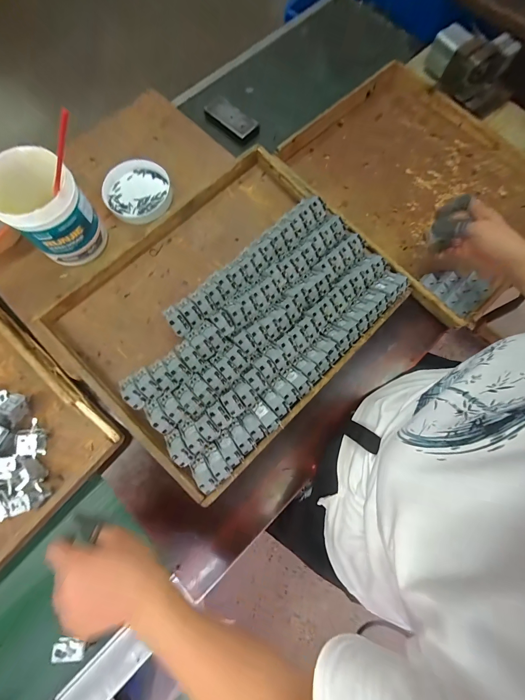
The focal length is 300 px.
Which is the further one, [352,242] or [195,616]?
[352,242]

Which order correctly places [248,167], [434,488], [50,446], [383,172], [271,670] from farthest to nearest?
[383,172]
[248,167]
[50,446]
[271,670]
[434,488]

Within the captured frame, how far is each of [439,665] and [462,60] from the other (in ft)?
3.09

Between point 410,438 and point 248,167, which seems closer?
point 410,438

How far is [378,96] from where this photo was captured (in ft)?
2.17

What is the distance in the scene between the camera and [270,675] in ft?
0.91

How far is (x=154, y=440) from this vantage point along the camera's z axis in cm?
45.7

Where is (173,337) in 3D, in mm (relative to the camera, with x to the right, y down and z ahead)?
(-145, -20, 490)

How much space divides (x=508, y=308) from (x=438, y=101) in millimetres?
669

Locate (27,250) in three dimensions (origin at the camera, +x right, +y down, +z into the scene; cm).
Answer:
(-41.4, -17.4, 52.5)

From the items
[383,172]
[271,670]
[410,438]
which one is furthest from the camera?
[383,172]

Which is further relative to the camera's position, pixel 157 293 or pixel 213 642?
pixel 157 293

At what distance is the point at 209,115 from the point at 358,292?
526 mm

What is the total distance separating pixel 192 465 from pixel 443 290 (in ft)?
1.71

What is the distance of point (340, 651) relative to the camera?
0.20 metres

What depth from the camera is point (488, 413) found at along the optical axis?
0.22 metres

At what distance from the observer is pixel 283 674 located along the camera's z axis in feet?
0.92

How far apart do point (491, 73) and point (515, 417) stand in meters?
0.83

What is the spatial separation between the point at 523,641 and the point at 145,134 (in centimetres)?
82.1

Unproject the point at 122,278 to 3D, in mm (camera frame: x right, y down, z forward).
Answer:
(-239, -121, 508)

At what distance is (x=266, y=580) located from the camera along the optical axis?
103.8 cm

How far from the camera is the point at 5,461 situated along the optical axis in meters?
0.45

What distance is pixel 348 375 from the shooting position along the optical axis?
555 mm
